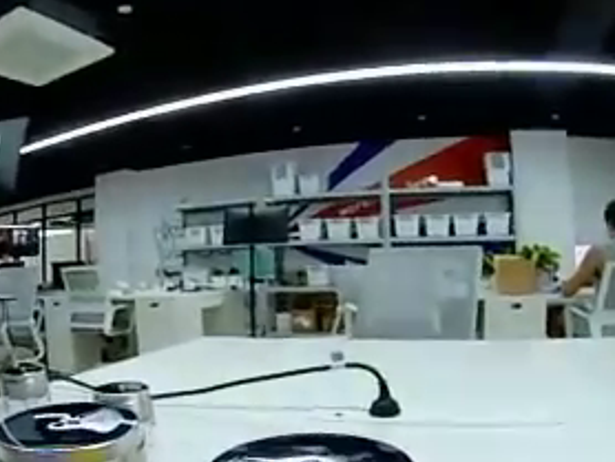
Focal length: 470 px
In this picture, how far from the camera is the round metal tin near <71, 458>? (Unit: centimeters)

Maybe 11 centimeters.

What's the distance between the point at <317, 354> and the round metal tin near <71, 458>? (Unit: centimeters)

About 87 centimeters, straight-line.

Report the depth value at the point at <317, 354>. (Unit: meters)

0.96 meters or so.

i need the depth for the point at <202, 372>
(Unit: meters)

0.79 meters, roughly.

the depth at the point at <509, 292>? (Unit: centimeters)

It's about 282 centimeters away.

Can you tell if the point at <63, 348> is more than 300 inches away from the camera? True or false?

false

